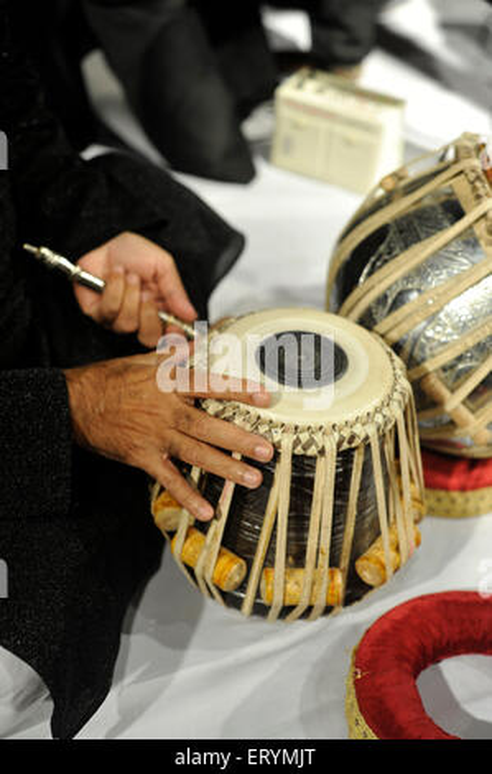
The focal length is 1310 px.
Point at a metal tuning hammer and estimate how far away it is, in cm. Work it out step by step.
Position in the image: (92, 280)
Edge pixels: (23, 246), (194, 333)
Size in pixels = √((194 − 23)² + (333 − 246)²) = 192 px
True size ≈ 17.1 cm
Depth = focal length × true size / size in pixels = 1310 × 17.1 / 192 = 116.7 cm
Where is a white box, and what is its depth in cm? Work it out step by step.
Position in the image: (336, 130)
Edge pixels: (275, 106), (402, 155)
Size in pixels = √((402 − 275)² + (155 − 106)²) = 136 px
True size ≈ 17.6 cm
Depth = focal length × true size / size in pixels = 1310 × 17.6 / 136 = 169.5 cm
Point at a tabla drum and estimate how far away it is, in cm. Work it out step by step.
Position in the image: (310, 475)
Edge pixels: (277, 616), (336, 317)
Size in pixels = √((336 − 277)² + (616 − 317)²) = 305 px
True size ≈ 23.8 cm
Depth = focal length × true size / size in pixels = 1310 × 23.8 / 305 = 102.2 cm
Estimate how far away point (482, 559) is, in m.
1.177
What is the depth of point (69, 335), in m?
1.226
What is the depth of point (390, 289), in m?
1.107
